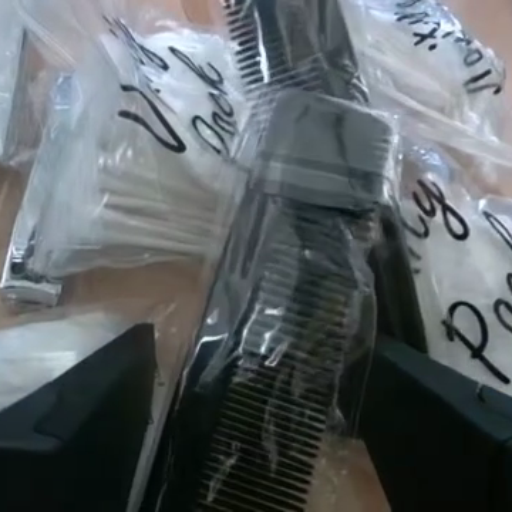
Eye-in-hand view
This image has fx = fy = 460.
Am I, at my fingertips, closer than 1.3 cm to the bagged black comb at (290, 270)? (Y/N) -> N
